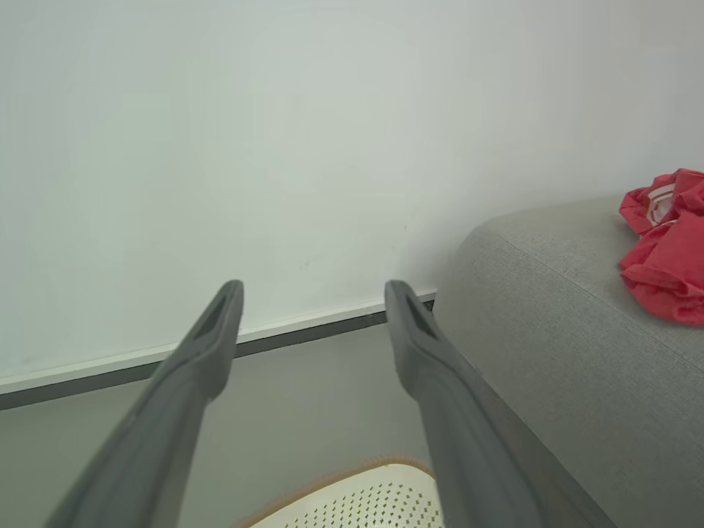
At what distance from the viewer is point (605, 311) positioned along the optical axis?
0.456 m

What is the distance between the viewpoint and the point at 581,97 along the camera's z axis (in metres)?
0.743

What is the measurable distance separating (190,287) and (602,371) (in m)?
0.594

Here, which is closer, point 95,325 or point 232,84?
point 232,84

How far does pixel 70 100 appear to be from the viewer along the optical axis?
38.2cm

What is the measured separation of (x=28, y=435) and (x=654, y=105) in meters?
1.423

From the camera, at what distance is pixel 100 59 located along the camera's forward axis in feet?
1.241

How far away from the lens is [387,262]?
743 millimetres

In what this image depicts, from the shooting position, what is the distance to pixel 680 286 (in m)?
0.401

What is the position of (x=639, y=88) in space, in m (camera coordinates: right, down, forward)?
(0.611, -0.375, 0.802)

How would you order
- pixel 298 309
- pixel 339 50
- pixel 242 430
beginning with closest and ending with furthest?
1. pixel 339 50
2. pixel 242 430
3. pixel 298 309

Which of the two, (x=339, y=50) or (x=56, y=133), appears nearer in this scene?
(x=56, y=133)

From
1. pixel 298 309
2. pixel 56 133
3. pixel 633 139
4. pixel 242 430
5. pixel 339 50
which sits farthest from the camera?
pixel 633 139

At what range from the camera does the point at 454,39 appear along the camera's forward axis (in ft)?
1.847

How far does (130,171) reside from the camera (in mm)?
449

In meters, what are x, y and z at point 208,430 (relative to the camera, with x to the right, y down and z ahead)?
(-0.237, 0.279, 0.552)

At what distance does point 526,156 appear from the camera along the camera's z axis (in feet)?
2.503

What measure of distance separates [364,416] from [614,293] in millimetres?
419

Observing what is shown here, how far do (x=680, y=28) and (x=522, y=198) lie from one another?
456 mm

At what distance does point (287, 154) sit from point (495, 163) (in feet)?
1.406

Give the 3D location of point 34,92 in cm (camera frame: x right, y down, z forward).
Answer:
(-36.2, -19.9, 36.1)

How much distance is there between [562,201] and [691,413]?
62.0 centimetres

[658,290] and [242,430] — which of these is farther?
[242,430]
